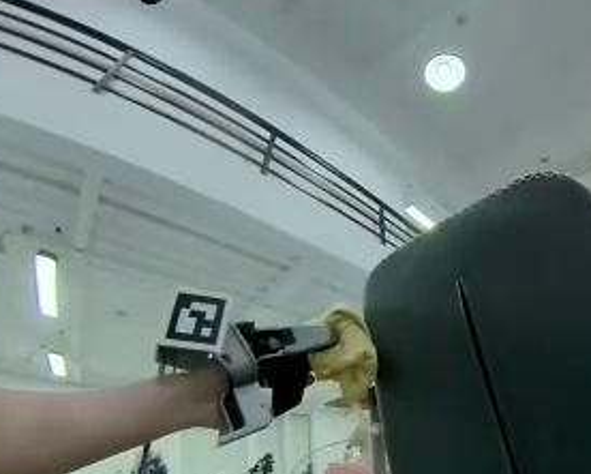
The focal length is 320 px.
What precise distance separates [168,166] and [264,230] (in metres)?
0.84

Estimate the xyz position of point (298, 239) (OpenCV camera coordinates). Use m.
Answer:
(0.025, 0.017, 2.841)

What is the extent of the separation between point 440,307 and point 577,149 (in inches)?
280.48

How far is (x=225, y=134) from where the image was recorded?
127.08 inches

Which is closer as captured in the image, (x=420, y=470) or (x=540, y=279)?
(x=540, y=279)

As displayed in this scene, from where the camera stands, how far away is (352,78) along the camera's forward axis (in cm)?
488.8

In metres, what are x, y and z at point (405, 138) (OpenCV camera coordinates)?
(1.698, -1.721, 5.498)

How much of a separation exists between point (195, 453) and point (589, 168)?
10.06 metres

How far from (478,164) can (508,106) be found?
1281mm

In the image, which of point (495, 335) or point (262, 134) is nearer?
point (495, 335)

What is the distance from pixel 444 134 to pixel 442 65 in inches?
70.58

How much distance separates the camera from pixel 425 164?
18.992ft

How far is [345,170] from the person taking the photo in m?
4.42

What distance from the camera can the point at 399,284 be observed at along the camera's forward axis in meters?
0.38

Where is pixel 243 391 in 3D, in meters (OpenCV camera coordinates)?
(-0.062, 0.149, 0.323)

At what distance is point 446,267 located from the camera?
32.6 centimetres

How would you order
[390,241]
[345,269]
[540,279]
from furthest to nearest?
1. [390,241]
2. [345,269]
3. [540,279]

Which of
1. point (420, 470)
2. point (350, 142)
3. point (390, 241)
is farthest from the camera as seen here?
point (350, 142)

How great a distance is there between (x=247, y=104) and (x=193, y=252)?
1677 millimetres

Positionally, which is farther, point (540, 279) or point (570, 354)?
point (540, 279)

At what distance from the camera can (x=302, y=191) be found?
337.7cm

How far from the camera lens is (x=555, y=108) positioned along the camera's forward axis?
4.60 meters

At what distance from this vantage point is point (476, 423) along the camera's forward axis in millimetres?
242
